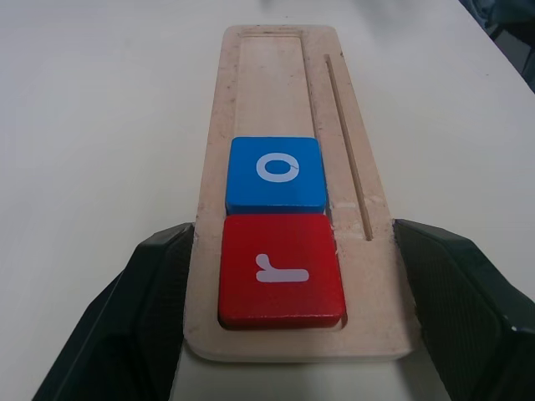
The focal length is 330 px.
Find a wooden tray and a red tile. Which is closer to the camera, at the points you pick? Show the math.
Wooden tray: at (282, 83), depth ≈ 14.7 cm
Red tile: at (298, 292), depth ≈ 8.0 cm
Comparison: 8.0 < 14.7
Closer to the camera: red tile
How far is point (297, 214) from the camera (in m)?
0.095
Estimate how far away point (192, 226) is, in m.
0.099
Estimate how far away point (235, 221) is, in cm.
9.3
